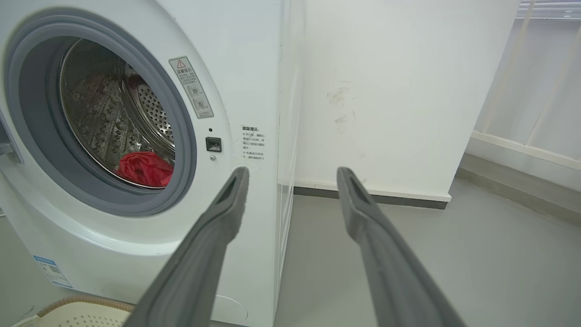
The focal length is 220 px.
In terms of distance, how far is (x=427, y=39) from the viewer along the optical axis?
2.418ft

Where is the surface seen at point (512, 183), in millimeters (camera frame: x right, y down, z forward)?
(1147, 120, 1108)

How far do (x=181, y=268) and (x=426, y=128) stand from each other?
99.0 centimetres

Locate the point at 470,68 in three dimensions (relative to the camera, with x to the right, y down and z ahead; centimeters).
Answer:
(63.0, -31.9, 75.8)

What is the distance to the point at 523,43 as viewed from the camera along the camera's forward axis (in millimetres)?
1098

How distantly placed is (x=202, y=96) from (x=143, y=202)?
251 millimetres

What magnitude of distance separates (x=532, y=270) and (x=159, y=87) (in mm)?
1168

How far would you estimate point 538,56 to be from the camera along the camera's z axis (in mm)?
1071

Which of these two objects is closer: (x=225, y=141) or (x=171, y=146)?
(x=225, y=141)

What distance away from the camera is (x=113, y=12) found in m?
0.27

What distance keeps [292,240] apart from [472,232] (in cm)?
71.8

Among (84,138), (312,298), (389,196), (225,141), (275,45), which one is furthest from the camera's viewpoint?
(389,196)

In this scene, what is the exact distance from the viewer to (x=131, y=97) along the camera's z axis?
0.73 meters

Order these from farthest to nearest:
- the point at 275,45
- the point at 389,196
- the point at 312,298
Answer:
1. the point at 389,196
2. the point at 312,298
3. the point at 275,45

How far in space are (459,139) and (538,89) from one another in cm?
74.2

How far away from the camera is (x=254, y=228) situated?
1.235 ft

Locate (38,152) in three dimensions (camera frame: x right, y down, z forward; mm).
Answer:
(-462, -15, 390)

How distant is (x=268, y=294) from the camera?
458mm

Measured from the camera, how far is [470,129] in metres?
0.84

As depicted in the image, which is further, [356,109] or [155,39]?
[356,109]

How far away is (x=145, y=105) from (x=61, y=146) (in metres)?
0.36

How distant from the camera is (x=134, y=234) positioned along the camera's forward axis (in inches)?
17.70

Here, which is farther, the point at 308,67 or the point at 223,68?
the point at 308,67
